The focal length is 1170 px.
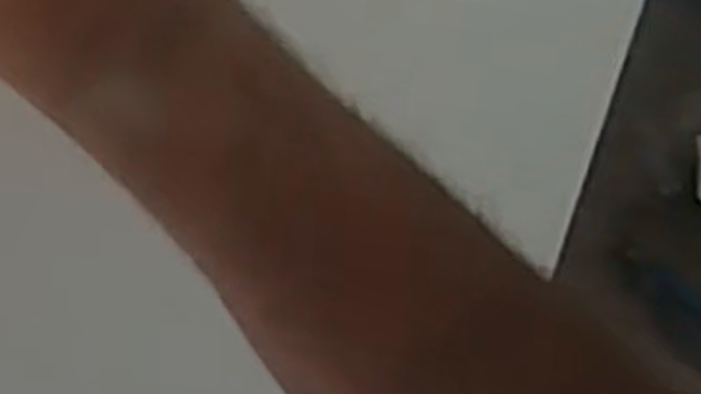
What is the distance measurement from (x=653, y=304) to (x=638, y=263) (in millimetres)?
39

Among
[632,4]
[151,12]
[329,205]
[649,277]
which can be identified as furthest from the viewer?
[649,277]

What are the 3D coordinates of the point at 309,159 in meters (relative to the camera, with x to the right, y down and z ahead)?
(-0.010, -0.009, 0.281)

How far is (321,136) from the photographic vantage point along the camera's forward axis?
0.935 feet

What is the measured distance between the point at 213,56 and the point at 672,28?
1.064 m

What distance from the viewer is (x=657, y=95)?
1.210m

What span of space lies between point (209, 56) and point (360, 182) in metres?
0.055

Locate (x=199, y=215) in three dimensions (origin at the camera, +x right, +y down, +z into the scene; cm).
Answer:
(-3.5, 0.4, 27.3)

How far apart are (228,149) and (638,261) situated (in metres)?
0.893

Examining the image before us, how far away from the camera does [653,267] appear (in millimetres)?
1103

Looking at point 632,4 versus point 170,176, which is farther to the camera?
point 632,4

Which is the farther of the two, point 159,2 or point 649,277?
point 649,277

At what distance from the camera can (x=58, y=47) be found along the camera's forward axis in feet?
0.800

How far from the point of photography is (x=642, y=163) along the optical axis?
115.7 centimetres

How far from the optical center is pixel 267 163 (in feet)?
0.903

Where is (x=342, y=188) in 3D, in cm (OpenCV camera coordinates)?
(-0.2, -0.2, 28.9)

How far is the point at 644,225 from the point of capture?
3.659 ft

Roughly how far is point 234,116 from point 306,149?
24 millimetres

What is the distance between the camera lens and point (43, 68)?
0.247 m

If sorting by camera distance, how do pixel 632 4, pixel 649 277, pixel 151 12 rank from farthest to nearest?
pixel 649 277
pixel 632 4
pixel 151 12

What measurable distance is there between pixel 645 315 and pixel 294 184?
0.858 m

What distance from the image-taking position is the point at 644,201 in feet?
3.697
